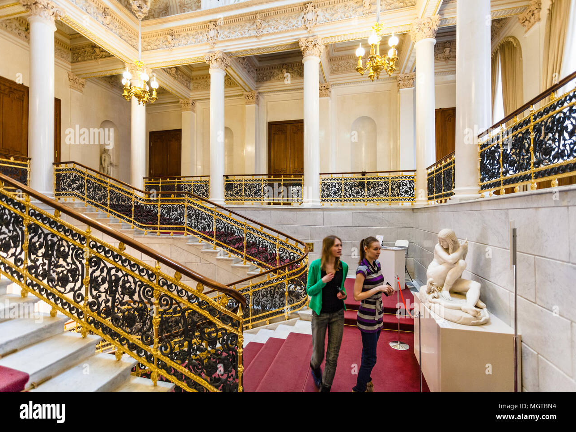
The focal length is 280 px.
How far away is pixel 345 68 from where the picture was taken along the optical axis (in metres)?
11.6

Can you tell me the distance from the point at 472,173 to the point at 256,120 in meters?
10.2

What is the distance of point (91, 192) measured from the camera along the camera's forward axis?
27.4ft

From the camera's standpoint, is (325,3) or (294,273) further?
(325,3)

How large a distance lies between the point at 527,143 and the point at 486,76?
209 centimetres

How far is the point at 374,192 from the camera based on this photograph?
355 inches

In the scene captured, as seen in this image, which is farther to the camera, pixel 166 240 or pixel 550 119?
pixel 166 240

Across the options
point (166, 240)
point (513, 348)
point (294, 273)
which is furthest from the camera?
point (166, 240)

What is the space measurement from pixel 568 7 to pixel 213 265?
964 centimetres

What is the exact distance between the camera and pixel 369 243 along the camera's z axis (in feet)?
9.03

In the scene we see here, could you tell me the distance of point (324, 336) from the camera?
2908 mm

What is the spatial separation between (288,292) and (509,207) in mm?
4218

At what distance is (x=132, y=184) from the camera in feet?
33.6

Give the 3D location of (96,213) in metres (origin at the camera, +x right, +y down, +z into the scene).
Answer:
(-5.48, -0.08, 7.90)

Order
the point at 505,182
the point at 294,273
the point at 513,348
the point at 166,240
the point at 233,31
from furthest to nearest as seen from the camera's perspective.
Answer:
1. the point at 233,31
2. the point at 166,240
3. the point at 294,273
4. the point at 505,182
5. the point at 513,348

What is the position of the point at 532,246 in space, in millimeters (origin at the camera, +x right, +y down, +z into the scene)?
(2227, 275, 2510)

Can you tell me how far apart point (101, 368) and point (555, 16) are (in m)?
10.3

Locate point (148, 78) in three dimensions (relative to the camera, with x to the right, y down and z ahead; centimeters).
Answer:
(-381, -375, 753)

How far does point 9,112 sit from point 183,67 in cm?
644

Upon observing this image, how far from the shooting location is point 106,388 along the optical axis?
2242 mm

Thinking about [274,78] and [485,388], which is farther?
[274,78]

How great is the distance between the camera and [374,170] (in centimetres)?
1170

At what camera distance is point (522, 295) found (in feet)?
8.79
